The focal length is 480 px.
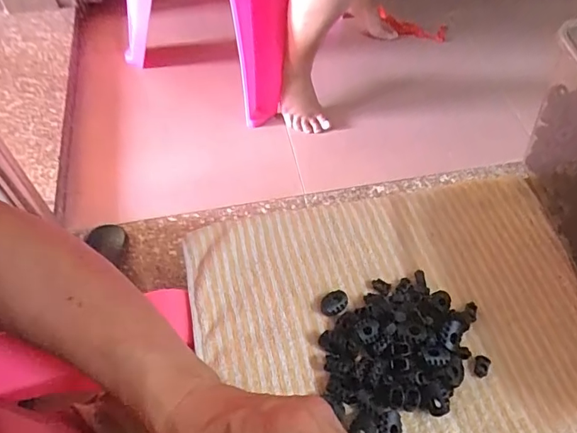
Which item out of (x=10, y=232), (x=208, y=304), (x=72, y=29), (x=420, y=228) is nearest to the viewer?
(x=10, y=232)

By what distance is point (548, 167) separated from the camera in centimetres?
41.2

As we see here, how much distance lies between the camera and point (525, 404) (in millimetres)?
335

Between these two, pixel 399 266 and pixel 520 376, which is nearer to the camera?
pixel 520 376

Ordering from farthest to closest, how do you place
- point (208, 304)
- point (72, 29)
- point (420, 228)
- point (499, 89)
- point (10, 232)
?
point (499, 89)
point (72, 29)
point (420, 228)
point (208, 304)
point (10, 232)

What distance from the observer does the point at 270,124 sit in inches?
47.58

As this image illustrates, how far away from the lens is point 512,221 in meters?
0.42

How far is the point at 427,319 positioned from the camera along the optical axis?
1.154 feet

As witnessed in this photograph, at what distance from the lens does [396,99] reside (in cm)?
129.1

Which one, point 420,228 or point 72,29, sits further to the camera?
point 72,29

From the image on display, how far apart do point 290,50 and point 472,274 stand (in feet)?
2.69

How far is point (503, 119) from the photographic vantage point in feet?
4.31

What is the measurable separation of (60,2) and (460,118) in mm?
1089

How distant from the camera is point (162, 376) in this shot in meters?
0.29

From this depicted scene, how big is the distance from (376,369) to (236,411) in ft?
0.38

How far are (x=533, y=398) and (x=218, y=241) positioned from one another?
269 mm

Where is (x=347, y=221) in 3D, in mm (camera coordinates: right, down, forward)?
(53, 5, 428)

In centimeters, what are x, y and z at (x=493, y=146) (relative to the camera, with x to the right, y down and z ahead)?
(59.4, -20.3, 135.6)

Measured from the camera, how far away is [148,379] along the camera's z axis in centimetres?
28.2

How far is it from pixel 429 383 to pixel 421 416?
0.02 metres

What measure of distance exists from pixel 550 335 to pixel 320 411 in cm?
22.1

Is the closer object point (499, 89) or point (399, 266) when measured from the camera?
point (399, 266)

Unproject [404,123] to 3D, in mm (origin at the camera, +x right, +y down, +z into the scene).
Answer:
(323, -258, 1304)
